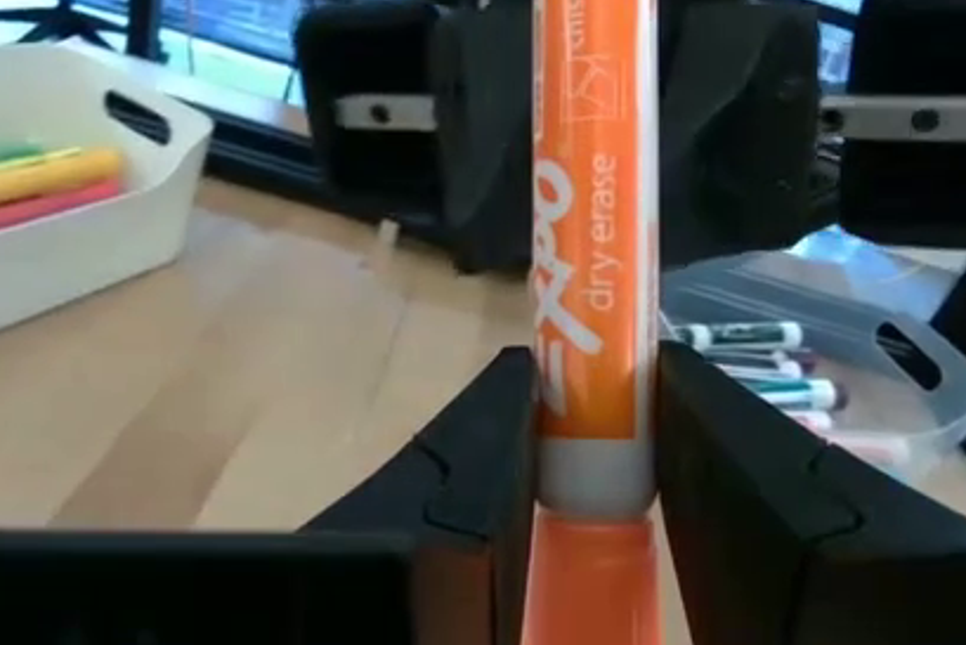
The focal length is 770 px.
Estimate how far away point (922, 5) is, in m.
0.167
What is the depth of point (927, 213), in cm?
18.9
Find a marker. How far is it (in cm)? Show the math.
Position in the image: (594, 284)
Edges: (534, 178), (655, 178)
Size in pixels = 655 − 534 = 121 px
Physical size ≈ 1.6 cm
Distance = focal length × physical size / size in pixels = 770 × 1.6 / 121 = 10.2 cm
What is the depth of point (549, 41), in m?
0.102
